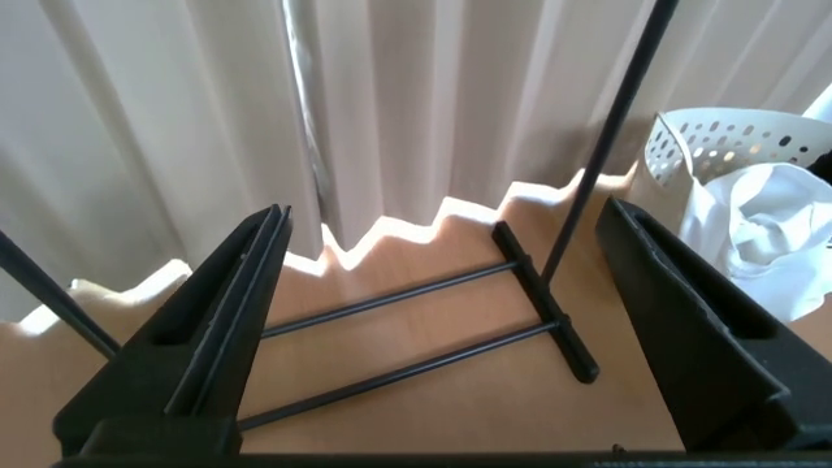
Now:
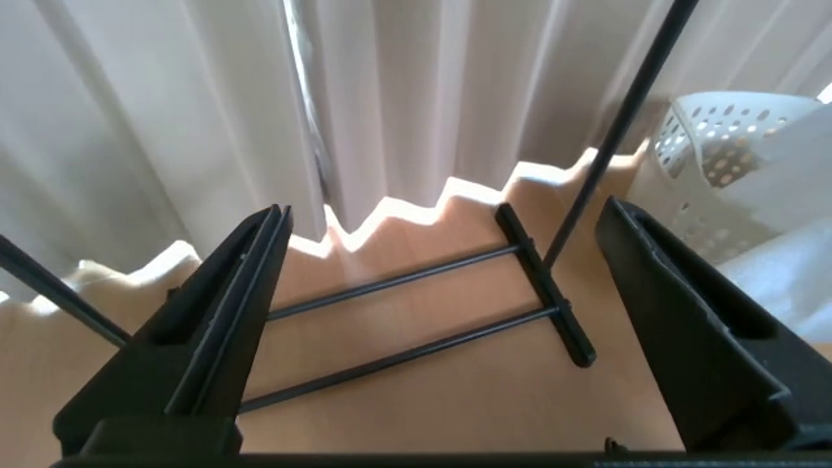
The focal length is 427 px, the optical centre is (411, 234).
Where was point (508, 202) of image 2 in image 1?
[504, 220]
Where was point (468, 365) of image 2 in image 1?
[468, 382]
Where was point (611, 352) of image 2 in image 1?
[614, 367]
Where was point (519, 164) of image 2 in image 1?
[513, 184]
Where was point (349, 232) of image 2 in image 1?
[345, 250]
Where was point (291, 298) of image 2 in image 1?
[288, 316]
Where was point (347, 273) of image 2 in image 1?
[344, 291]
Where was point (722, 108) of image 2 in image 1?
[708, 124]
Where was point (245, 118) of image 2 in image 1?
[245, 133]
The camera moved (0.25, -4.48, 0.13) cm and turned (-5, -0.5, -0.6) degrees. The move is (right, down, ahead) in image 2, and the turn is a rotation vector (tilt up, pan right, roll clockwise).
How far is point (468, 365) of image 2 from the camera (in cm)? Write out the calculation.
Same point in image 1: (468, 382)
Lens distortion: small
Without the rotation = (468, 382) rotated by (5, 0.5, 0.6) degrees = (469, 342)
Parallax in y = 342 - 365 = -23 px
Pixels from centre = 342 - 234 = 108 px
Depth = (focal length × move down - pixels from centre × move ahead) / parallax = (427 × (-4.48) - 108 × 0.13) / (-23) = (-1912.96 - 14.04) / (-23) = -1927 / (-23) = 83.8 cm
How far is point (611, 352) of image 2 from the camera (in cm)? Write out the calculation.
Same point in image 1: (614, 367)
Lens distortion: small
Without the rotation = (614, 367) rotated by (5, 0.5, 0.6) degrees = (613, 330)
Parallax in y = 330 - 352 = -22 px
Pixels from centre = 330 - 234 = 96 px
Depth = (focal length × move down - pixels from centre × move ahead) / parallax = (427 × (-4.48) - 96 × 0.13) / (-22) = (-1912.96 - 12.48) / (-22) = -1925.44 / (-22) = 87.5 cm
